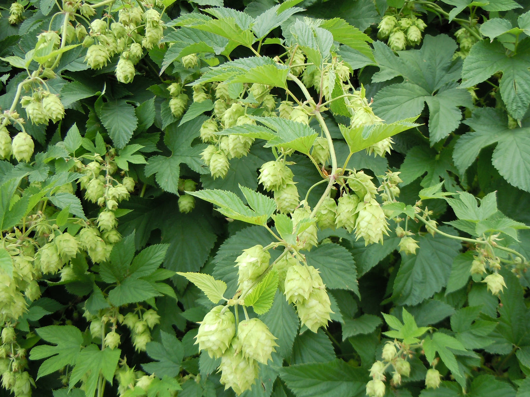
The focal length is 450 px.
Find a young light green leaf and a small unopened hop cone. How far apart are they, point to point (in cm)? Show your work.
Young light green leaf: pixel (207, 285), depth ≈ 33.7 cm
Small unopened hop cone: pixel (238, 369), depth ≈ 31.0 cm
Offset across the image ≈ 6.1 cm
Depth offset = 33.7 - 31.0 = 2.7 cm
Distance = sqrt(offset across the image^2 + depth offset^2) = sqrt(6.1^2 + 2.7^2) = 6.7 cm
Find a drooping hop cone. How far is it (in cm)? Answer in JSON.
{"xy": [216, 332], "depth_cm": 30.4}
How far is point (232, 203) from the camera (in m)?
0.326
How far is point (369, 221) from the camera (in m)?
0.333
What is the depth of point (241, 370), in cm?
31.1
